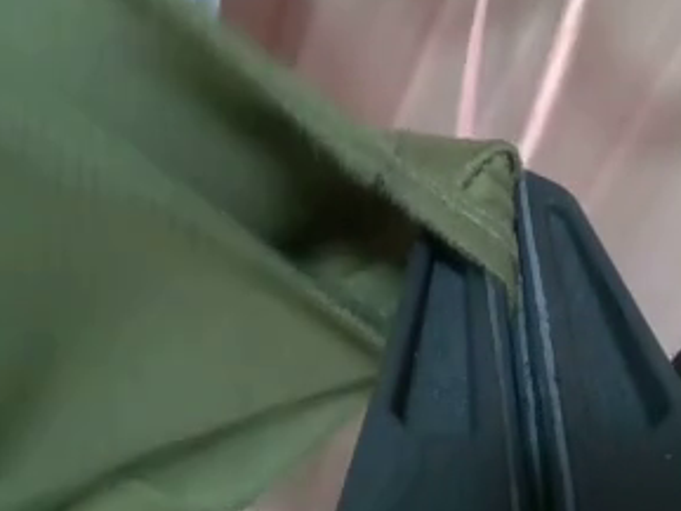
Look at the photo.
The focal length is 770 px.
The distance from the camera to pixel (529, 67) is twenty-three inches.
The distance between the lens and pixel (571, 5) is twenty-one inches.
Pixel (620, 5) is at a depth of twenty-one inches.
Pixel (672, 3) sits twenty inches from the camera.
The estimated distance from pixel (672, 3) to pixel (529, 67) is five inches.
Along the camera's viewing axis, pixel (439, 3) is twenty-three inches out.
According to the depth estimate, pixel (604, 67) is twenty-two inches from the camera.
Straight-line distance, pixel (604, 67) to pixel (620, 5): two inches.
